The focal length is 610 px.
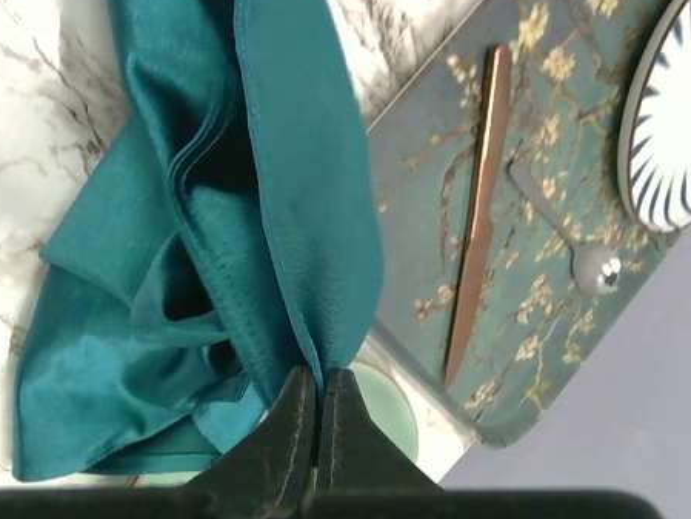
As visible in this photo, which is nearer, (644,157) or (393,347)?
(393,347)

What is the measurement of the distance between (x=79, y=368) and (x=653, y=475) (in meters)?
0.41

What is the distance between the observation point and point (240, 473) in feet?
0.27

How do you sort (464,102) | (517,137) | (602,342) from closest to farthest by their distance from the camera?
(464,102) → (517,137) → (602,342)

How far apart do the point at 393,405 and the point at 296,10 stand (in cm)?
22.4

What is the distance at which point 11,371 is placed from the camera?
244 mm

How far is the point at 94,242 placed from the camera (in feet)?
0.76

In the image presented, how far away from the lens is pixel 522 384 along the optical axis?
473 mm

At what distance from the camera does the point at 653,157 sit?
44.5 cm

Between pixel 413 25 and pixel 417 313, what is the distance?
162 millimetres

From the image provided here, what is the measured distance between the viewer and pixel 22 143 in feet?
0.72

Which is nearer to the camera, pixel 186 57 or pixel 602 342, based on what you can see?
pixel 186 57

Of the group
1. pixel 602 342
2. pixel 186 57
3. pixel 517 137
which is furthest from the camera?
pixel 602 342

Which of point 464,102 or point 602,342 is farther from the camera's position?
point 602,342

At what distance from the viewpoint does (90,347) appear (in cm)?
23.9

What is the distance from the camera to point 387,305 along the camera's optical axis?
352 mm

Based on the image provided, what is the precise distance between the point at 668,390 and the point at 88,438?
435 millimetres

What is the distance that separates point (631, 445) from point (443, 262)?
9.41 inches

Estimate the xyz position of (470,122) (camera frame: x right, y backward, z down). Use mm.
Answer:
(69, -337, -75)

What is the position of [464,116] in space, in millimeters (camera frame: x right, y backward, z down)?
(64, -333, -77)

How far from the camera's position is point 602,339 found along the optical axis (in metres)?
0.53

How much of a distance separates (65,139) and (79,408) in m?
0.11

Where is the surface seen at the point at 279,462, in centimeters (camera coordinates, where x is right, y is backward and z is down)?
(-1.0, -8.6, 2.9)
